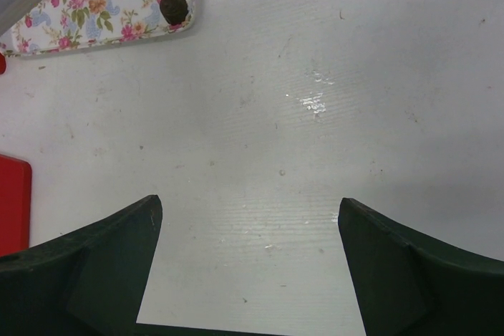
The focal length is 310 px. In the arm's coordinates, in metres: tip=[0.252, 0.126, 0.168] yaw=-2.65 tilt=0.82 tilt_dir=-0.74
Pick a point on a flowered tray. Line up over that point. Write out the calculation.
Flowered tray: pixel (79, 20)
Where the gripper would land: (308, 163)
Gap right in the picture ≈ -0.279 m
Gap up in the picture ≈ 0.163 m
Picture right, in the arm's axes = (cos(yaw), sin(yaw)) = (cos(-2.65), sin(-2.65)) = (-0.882, -0.472)
Picture up, in the arm's axes = (-sin(yaw), cos(yaw)) = (0.472, -0.882)
Move = gap right × picture right + gap up × picture up = -0.279 × (-0.882, -0.472) + 0.163 × (0.472, -0.882) = (0.323, -0.012) m
Target = tip + move = (0.252, 0.126) + (0.323, -0.012) = (0.575, 0.114) m
Distance to move = √(0.323² + (-0.012)²) = 0.323 m
Lined up to begin with (within 0.02 m)? 0.323 ≥ 0.02, so no
